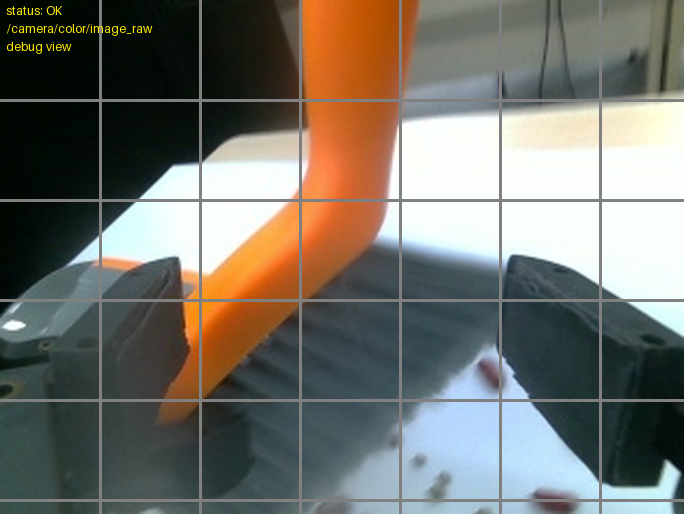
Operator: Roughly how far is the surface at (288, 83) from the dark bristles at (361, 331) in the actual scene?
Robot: My estimate is 118.5 centimeters.
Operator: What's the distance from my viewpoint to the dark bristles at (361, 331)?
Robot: It's 27.5 centimeters away.
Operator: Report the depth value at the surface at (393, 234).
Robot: Looks like 33.2 centimeters.
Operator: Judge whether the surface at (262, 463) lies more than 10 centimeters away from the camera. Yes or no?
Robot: yes
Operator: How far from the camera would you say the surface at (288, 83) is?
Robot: Looks like 131.9 centimeters.
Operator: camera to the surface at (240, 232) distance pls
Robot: 40.1 centimeters from the camera.
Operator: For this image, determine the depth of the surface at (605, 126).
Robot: About 37.8 centimeters.
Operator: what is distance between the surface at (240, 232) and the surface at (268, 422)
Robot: Roughly 19.5 centimeters in a straight line.
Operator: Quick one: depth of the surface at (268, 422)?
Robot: It's roughly 24.7 centimeters from the lens.
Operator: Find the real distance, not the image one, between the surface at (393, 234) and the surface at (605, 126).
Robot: I get 19.2 centimeters.
